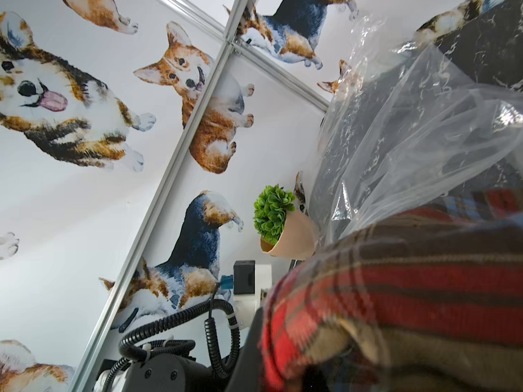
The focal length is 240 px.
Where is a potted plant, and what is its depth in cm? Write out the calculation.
Position in the image: (284, 227)
Edge pixels: (284, 190), (284, 256)
Apparent size = 256 - 190 = 66 px
Physical size ≈ 15.6 cm
Distance from the camera = focal length × physical size / apparent size = 240 × 15.6 / 66 = 56.7 cm
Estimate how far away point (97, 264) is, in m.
0.578
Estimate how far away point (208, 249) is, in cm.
69.7
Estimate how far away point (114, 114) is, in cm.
62.2
